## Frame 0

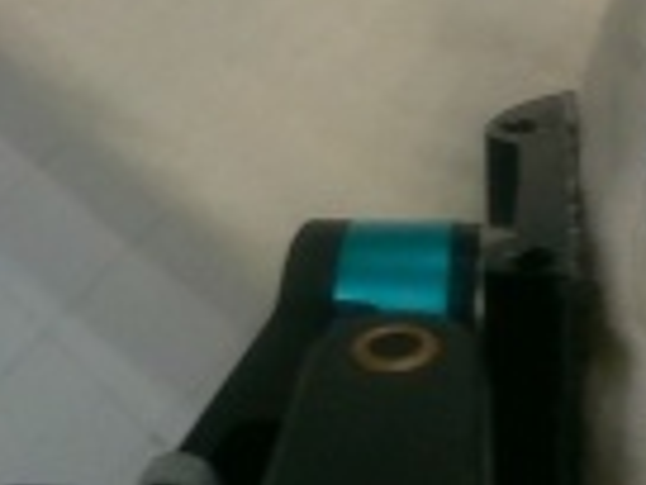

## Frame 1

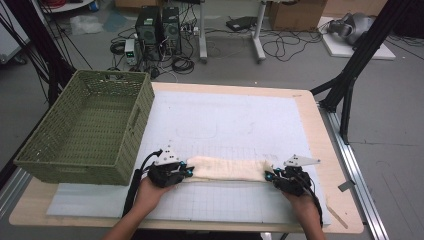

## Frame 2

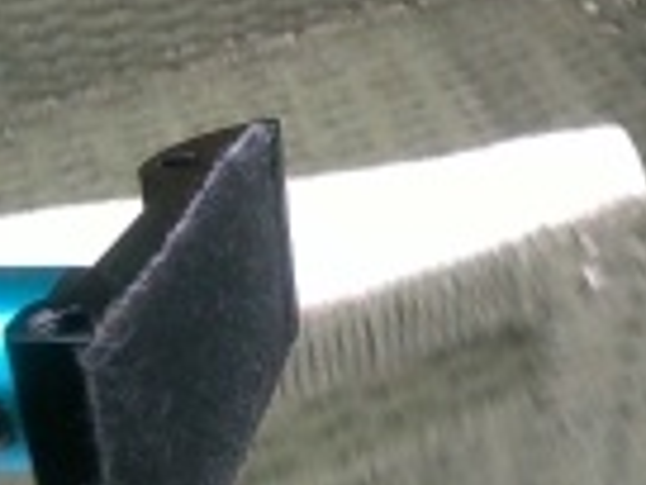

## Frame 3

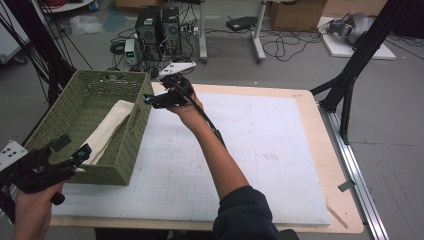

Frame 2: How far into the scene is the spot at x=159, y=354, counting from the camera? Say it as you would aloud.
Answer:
Three inches.
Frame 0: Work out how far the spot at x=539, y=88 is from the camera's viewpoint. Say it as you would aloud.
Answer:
Four inches.
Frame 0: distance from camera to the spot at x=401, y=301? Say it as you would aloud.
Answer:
Three inches.
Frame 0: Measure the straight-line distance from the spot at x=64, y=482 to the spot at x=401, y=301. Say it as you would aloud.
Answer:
Two inches.
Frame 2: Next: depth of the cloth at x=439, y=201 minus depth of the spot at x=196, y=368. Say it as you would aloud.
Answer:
Ten inches.
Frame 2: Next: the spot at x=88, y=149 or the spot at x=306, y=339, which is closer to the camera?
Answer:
The spot at x=306, y=339.
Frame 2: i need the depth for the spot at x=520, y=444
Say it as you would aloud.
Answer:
Ten inches.
